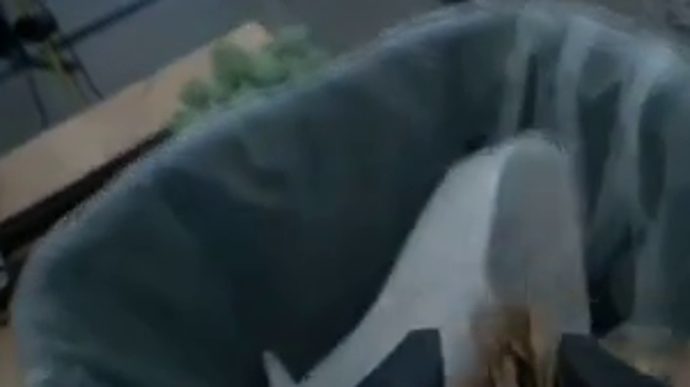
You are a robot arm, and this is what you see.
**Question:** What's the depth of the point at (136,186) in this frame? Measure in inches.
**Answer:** 7.9

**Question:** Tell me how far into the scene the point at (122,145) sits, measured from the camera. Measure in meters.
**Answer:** 0.673

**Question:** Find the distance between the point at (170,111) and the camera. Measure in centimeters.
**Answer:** 69.7

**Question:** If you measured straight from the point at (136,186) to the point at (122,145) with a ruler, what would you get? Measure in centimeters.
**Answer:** 49.3

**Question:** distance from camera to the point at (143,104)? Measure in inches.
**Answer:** 28.2

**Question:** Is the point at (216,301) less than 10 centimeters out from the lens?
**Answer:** no

